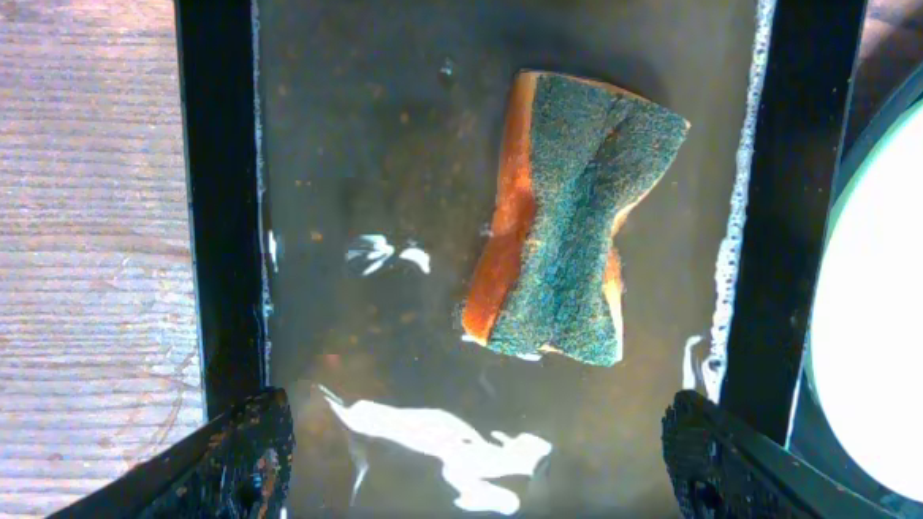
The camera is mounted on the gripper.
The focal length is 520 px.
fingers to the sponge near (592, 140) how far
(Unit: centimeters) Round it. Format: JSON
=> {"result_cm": 9}
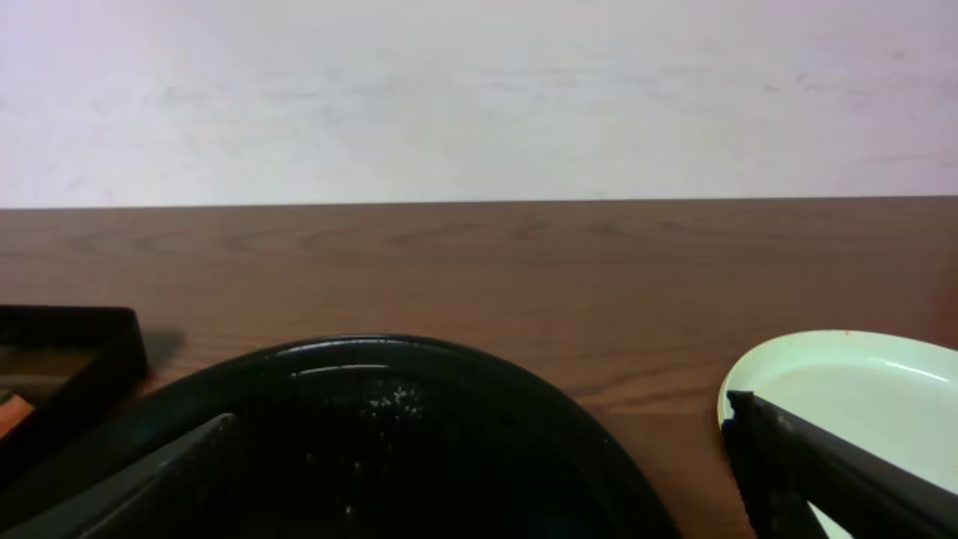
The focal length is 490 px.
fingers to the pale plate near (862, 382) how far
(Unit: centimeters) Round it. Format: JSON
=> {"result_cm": 34}
